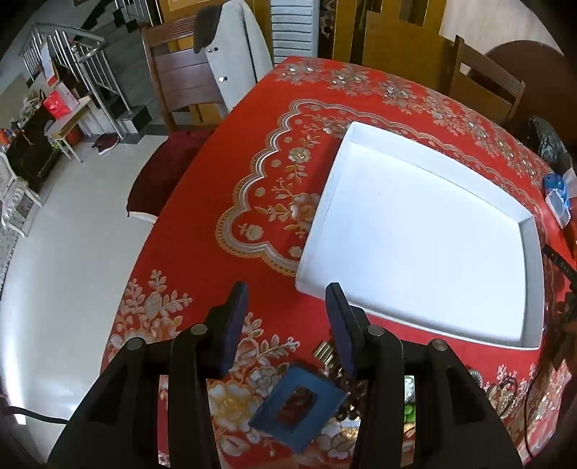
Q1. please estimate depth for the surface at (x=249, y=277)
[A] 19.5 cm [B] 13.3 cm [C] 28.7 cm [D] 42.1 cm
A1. [A]

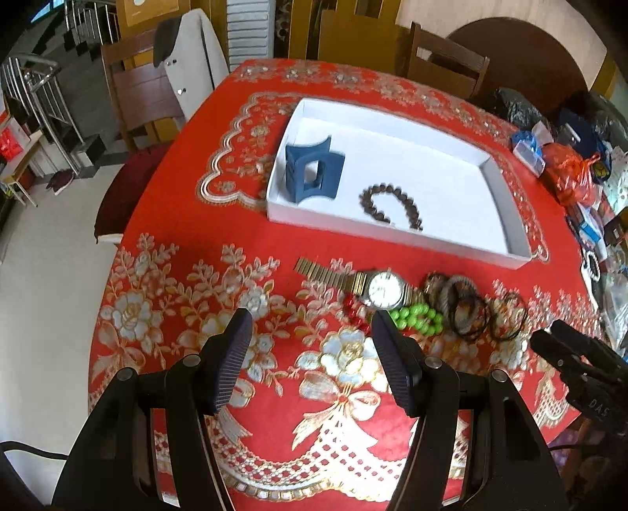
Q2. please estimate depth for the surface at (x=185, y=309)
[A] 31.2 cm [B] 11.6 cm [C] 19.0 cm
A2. [C]

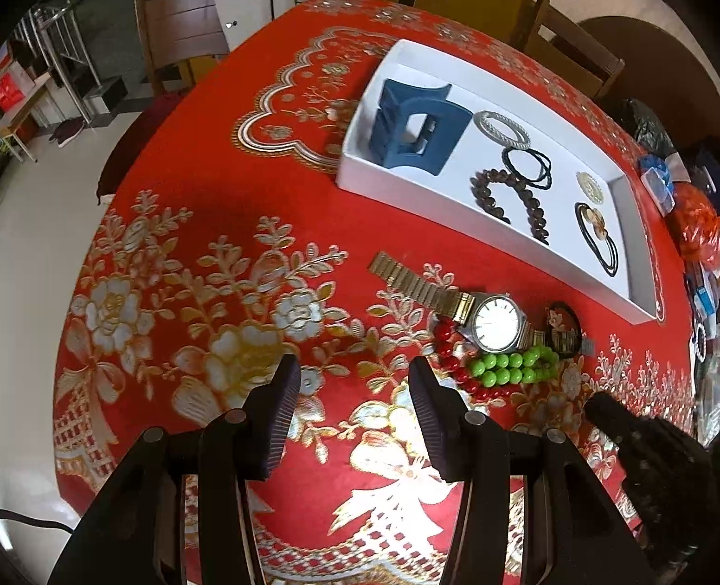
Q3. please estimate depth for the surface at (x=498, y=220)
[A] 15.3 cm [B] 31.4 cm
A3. [A]

